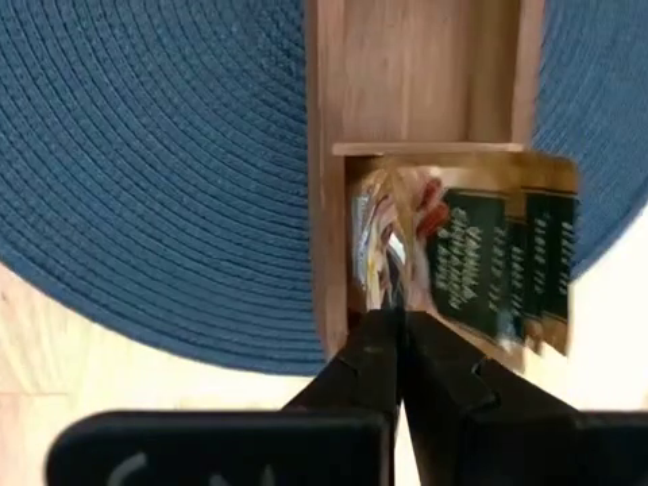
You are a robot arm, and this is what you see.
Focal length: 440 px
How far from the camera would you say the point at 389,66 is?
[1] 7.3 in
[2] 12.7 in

1

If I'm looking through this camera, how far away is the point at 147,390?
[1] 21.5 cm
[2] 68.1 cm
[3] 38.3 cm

1

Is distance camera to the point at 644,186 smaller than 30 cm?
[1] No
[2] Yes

2

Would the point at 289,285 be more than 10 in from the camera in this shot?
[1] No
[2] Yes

1

